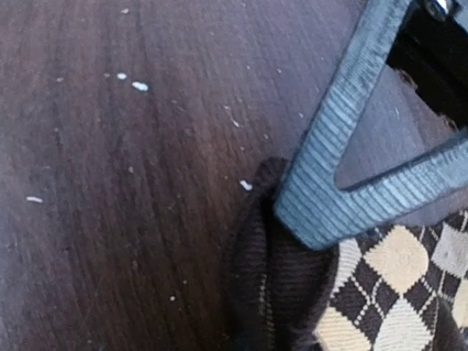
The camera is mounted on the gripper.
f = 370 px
gripper pushed 47 mm where it points... still short of the patterned fabric at 411,285? True or false? true
Figure out whether the patterned fabric at 411,285 lies left or right of the hand. right
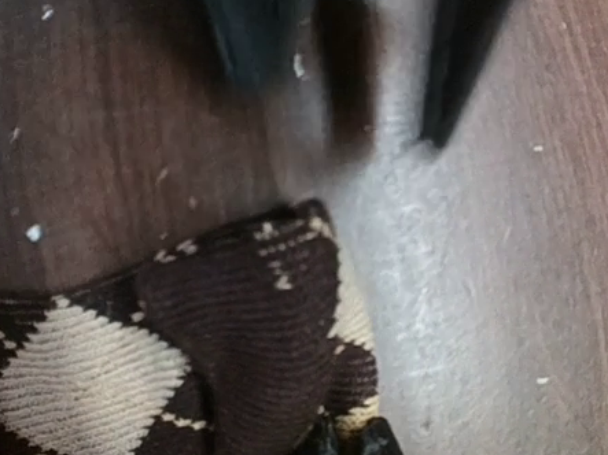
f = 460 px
Figure out whether the patterned fabric at 162,387 lies left or right of the hand. left
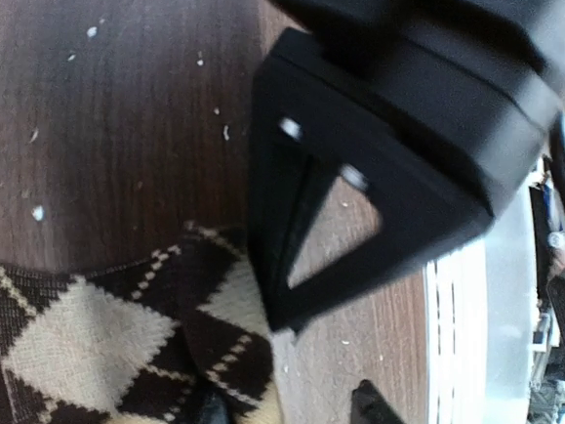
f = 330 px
Figure out whether the patterned fabric at 95,361 lies left or right of the hand. left
